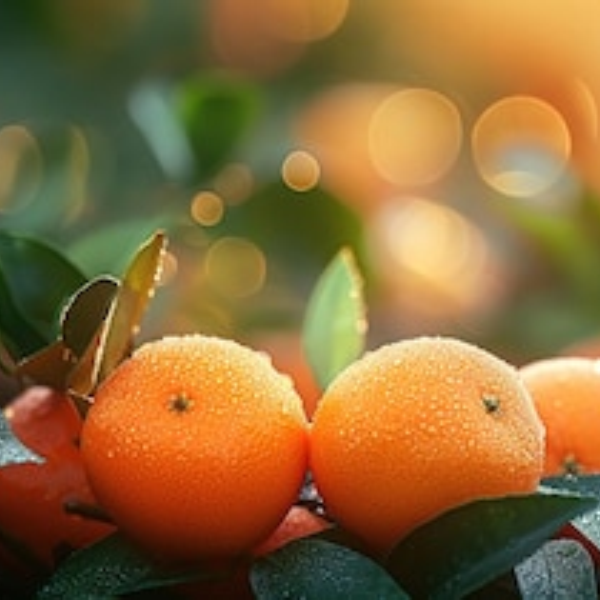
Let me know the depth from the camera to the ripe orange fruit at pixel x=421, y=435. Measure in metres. Approximately 0.835 m
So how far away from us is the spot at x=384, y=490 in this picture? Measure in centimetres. Approximately 83.7 cm
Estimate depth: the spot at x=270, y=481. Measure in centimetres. Approximately 83.5 cm
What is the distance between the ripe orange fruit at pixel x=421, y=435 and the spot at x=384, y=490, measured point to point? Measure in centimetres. Approximately 1.8 cm
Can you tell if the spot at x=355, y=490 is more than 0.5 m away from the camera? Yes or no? Yes
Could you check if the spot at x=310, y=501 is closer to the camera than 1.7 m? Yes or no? Yes
